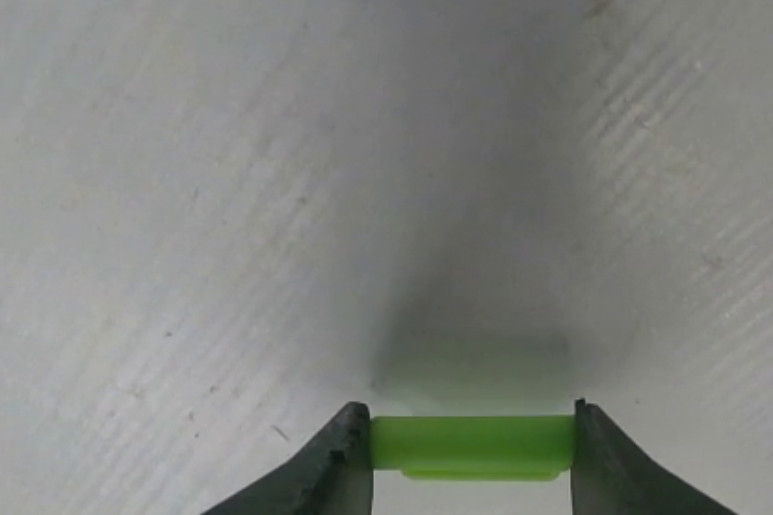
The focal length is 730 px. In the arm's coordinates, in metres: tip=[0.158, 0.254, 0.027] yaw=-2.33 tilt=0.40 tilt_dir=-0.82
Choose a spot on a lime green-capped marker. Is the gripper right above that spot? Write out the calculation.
Lime green-capped marker: at (513, 448)
Going straight down, the gripper lands at: (475, 418)
Offset right in the picture ≈ 0.007 m
Offset up in the picture ≈ 0.004 m
Picture right, in the arm's axes = (cos(yaw), sin(yaw)) = (cos(-2.33), sin(-2.33)) = (-0.688, -0.725)
Picture up, in the arm's axes = (-sin(yaw), cos(yaw)) = (0.725, -0.688)
Move = offset right × picture right + offset up × picture up = 0.007 × (-0.688, -0.725) + 0.004 × (0.725, -0.688) = (-0.002, -0.008) m
Target = tip + move = (0.158, 0.254) + (-0.002, -0.008) = (0.156, 0.246) m
Length of the move = √((-0.002)² + (-0.008)²) = 0.008 m
Lined up (within 0.02 m)? 0.008 < 0.02, so yes
